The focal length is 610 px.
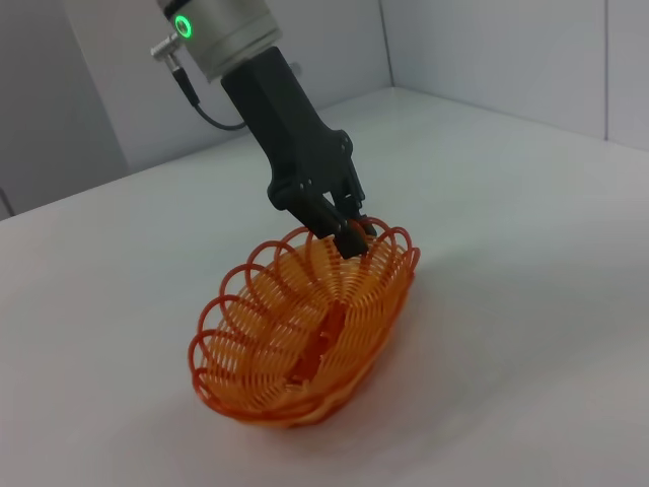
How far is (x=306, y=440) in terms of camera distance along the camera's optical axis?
32.4 cm

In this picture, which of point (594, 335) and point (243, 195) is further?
point (243, 195)

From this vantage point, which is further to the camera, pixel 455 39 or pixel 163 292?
pixel 455 39

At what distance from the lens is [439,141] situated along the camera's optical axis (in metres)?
0.671

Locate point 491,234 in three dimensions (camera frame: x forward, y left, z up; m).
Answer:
(0.469, -0.122, 0.008)

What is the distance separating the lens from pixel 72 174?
39.25 inches

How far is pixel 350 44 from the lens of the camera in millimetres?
875

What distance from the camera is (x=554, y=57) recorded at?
59.8cm

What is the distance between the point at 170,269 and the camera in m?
0.539

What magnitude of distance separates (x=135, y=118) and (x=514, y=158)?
0.493m

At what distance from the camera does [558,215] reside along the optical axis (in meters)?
0.474

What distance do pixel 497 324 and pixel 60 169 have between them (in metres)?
0.863

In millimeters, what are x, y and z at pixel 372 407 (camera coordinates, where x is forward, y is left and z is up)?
(335, -23, -88)

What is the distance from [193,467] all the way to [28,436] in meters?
0.123

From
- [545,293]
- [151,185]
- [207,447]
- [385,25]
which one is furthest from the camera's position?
[385,25]

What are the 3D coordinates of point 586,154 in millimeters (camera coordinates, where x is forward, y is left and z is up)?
(558, -230, 81)

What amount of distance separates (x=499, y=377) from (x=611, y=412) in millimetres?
57

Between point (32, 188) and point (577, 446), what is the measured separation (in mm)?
1039

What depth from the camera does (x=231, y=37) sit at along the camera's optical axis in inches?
13.48

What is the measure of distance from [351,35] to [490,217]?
18.76 inches

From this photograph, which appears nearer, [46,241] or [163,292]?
[163,292]

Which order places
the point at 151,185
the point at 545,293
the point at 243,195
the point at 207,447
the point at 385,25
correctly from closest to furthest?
the point at 207,447
the point at 545,293
the point at 243,195
the point at 151,185
the point at 385,25

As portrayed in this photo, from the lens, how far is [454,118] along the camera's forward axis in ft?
2.391
